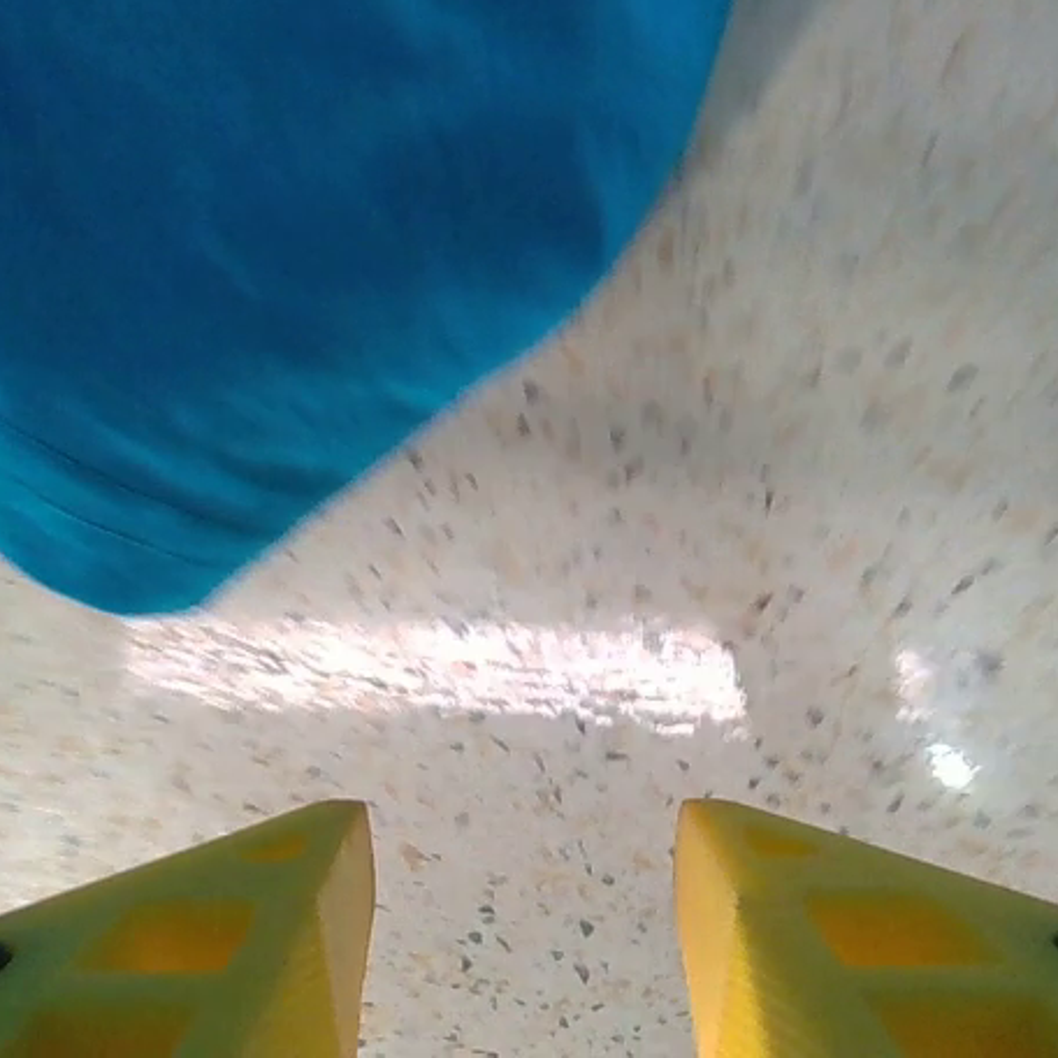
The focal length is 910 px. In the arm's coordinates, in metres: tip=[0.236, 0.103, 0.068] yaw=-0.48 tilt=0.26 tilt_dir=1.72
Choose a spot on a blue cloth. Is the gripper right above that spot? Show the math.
Blue cloth: at (189, 221)
Spot straight below the gripper: (575, 641)
Gap right in the picture ≈ -0.054 m
Gap up in the picture ≈ 0.065 m
Picture right, in the arm's axes = (cos(yaw), sin(yaw)) = (cos(-0.48), sin(-0.48)) = (0.887, -0.462)
Picture up, in the arm's axes = (-sin(yaw), cos(yaw)) = (0.462, 0.887)
Move = gap right · picture right + gap up · picture up = -0.054 · (0.887, -0.462) + 0.065 · (0.462, 0.887) = (-0.018, 0.083) m
New position = tip + move = (0.236, 0.103) + (-0.018, 0.083) = (0.218, 0.186) m
Length of the move = √((-0.018)² + 0.083²) = 0.085 m
Lined up (within 0.02 m)? 0.085 ≥ 0.02, so no
